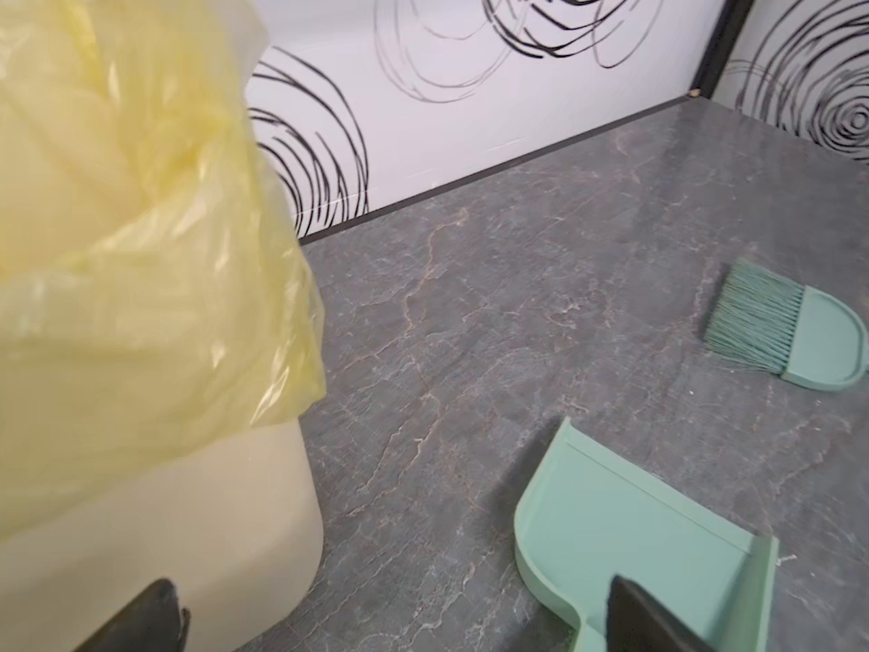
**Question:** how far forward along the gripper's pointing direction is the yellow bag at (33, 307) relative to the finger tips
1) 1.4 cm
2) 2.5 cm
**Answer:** 1)

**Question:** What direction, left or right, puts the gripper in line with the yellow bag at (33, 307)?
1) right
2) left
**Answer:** 2)

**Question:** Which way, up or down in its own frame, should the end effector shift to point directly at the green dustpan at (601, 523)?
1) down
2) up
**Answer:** 1)

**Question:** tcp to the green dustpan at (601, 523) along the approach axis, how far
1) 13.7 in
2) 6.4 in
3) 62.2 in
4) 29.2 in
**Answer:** 2)

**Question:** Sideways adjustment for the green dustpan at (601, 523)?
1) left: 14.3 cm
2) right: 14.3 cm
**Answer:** 2)

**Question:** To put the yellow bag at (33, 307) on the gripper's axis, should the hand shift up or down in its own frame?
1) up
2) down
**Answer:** 1)

